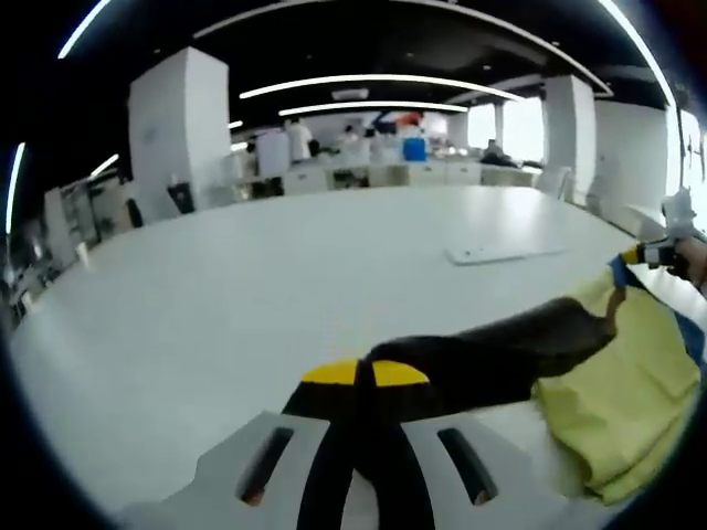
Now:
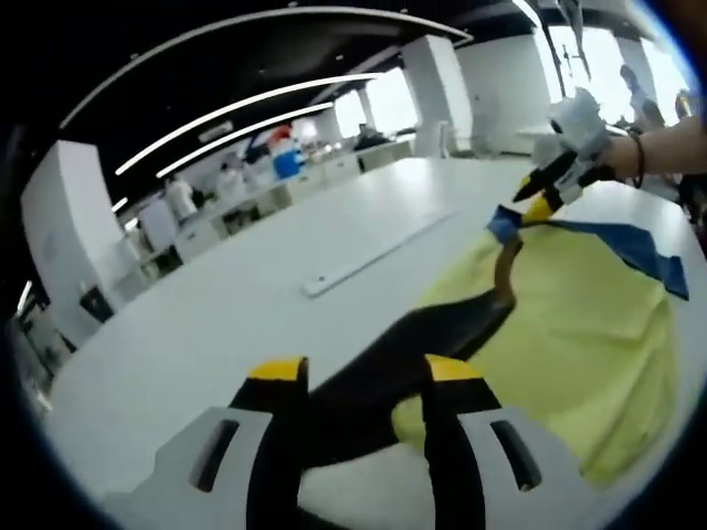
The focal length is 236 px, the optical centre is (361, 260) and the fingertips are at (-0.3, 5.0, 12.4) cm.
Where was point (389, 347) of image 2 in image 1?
[542, 318]
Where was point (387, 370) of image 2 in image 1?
[535, 336]
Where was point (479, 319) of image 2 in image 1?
[596, 331]
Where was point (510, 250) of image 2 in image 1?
[617, 296]
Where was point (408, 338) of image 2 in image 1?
[559, 317]
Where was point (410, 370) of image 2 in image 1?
[554, 343]
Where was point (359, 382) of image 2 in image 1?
[513, 338]
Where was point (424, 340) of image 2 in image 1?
[564, 326]
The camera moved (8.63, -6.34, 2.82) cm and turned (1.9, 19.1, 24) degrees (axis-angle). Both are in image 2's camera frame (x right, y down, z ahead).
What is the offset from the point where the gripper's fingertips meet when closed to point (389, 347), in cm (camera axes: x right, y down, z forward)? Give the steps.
Match in image 1: (542, 318)
Lens distortion: too large to triangulate
Estimated depth ≈ 17.4 cm
Right of the camera ≈ 2.2 cm
Down from the camera ≈ 6.8 cm
Offset = (right, down, depth) - fingertips = (2.2, 6.8, 17.4) - (-0.3, 5.0, 12.4) = (2.5, 1.8, 5.0) cm
Between the fingers? no
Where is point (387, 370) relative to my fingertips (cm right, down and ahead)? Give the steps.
Match in image 1: (535, 336)
Lens distortion: too large to triangulate
Estimated depth ≈ 15.8 cm
Right of the camera ≈ 1.9 cm
Down from the camera ≈ 8.0 cm
Offset = (right, down, depth) - fingertips = (1.9, 8.0, 15.8) - (-0.3, 5.0, 12.4) = (2.2, 3.0, 3.4) cm
Between the fingers? no
